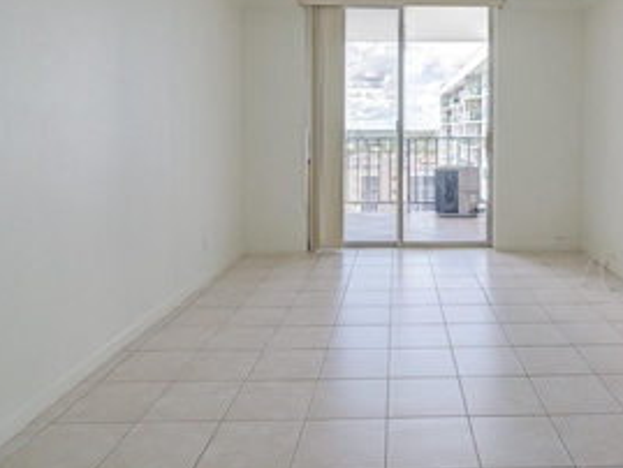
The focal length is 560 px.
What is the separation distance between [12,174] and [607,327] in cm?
318

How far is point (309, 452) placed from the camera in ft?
7.60

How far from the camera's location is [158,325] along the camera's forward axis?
152 inches

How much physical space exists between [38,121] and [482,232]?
5205 millimetres

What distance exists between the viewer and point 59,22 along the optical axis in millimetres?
2620

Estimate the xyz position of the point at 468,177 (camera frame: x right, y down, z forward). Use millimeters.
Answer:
(2315, -841, 7856)

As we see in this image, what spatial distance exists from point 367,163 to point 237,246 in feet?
11.7

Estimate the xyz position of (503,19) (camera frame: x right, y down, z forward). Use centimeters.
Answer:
(188, -209, 498)

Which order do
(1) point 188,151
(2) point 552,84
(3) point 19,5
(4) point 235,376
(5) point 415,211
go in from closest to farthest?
(3) point 19,5
(4) point 235,376
(1) point 188,151
(2) point 552,84
(5) point 415,211

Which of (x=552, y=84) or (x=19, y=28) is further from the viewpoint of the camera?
(x=552, y=84)

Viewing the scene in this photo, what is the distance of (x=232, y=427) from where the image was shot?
2.56 metres

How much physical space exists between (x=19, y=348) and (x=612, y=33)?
4498mm

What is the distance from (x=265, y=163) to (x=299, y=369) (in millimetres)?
2949

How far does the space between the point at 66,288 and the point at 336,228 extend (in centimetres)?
317

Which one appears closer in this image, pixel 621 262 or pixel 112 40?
pixel 112 40

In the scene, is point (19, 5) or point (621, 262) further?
point (621, 262)

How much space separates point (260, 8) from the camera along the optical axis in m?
5.36

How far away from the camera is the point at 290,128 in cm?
552

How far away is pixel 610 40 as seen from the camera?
4.25 m

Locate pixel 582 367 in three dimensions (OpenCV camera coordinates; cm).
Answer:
(140, 67, 282)

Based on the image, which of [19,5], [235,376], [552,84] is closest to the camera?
[19,5]

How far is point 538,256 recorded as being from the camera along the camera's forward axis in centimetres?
521

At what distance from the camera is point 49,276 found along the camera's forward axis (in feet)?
9.03
